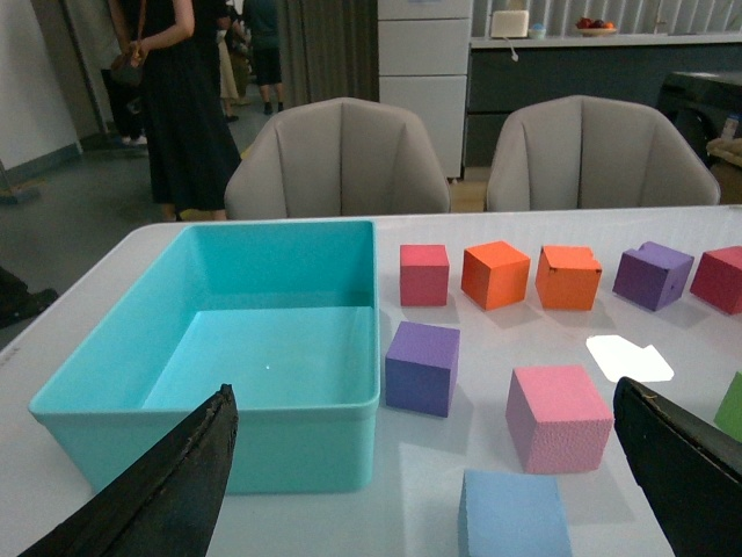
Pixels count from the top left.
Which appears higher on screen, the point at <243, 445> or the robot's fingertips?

the robot's fingertips

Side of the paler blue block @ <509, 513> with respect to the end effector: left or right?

right

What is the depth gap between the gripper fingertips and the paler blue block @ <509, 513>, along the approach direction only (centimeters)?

about 9 centimeters

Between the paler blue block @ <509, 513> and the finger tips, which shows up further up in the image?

the finger tips

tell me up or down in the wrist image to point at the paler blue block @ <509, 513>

down

